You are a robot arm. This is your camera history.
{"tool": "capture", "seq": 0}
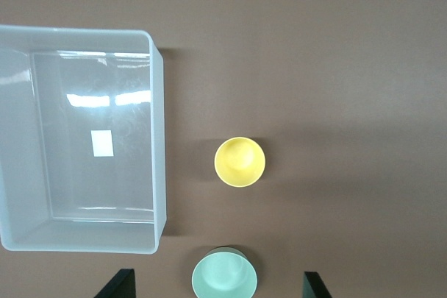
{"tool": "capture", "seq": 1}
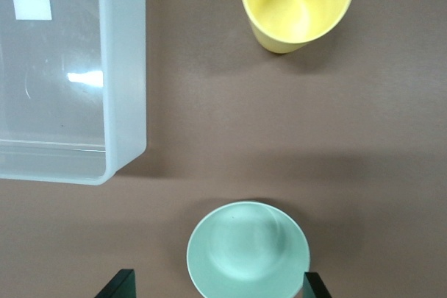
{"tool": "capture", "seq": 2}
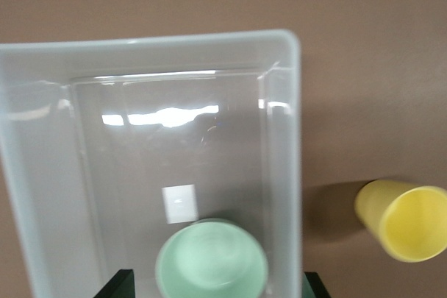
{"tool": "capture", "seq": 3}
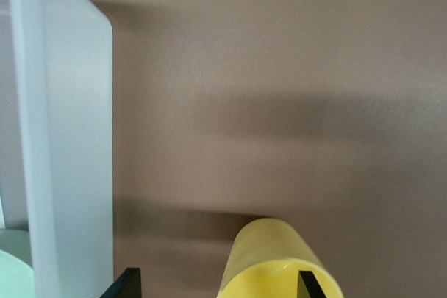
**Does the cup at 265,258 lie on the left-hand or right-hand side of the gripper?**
right

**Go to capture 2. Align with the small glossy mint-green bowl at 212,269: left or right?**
left

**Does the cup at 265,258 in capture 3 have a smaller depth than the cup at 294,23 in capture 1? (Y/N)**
Y

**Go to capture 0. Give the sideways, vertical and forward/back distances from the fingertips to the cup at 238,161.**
1.1 cm right / 6.4 cm up / 35.6 cm forward

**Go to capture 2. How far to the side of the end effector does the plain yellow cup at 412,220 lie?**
21.5 cm right

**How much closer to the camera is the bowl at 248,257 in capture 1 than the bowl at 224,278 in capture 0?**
24.3 cm

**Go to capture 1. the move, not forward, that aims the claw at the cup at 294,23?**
6.4 cm right / 20.1 cm up

